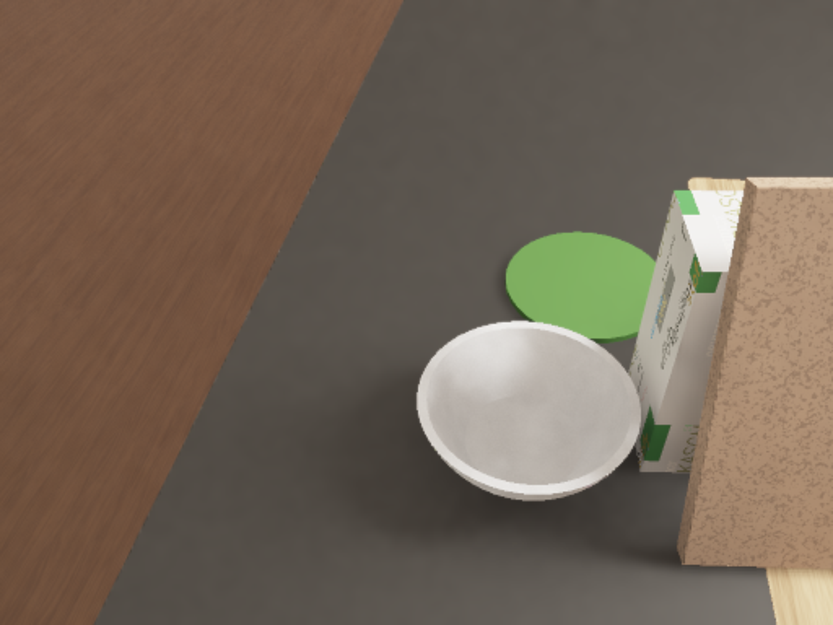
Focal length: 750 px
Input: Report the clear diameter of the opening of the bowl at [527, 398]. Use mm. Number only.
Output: 99
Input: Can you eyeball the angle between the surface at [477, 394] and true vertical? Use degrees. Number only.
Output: 36
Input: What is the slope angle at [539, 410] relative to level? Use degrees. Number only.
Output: 0
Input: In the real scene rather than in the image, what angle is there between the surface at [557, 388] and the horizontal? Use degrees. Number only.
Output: 54
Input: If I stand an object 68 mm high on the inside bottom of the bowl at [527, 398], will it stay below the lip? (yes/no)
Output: No
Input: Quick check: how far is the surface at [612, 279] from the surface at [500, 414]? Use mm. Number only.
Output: 136
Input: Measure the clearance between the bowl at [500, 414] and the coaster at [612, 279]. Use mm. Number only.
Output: 42
